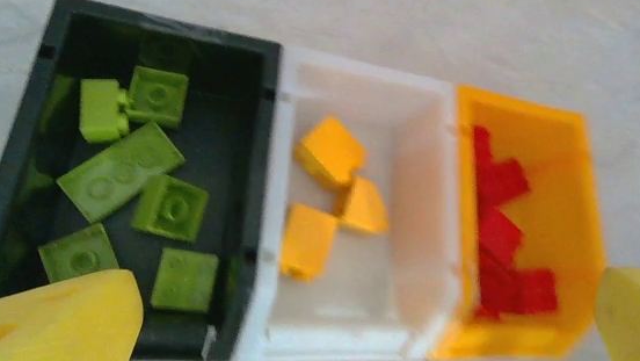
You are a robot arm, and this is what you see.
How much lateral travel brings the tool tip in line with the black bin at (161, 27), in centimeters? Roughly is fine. Left: 11 centimeters
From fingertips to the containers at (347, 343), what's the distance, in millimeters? 202 millimeters
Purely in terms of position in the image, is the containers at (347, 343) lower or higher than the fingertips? Lower
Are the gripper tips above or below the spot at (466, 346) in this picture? Above
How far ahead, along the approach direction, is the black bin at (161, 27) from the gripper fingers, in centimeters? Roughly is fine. 18 centimeters
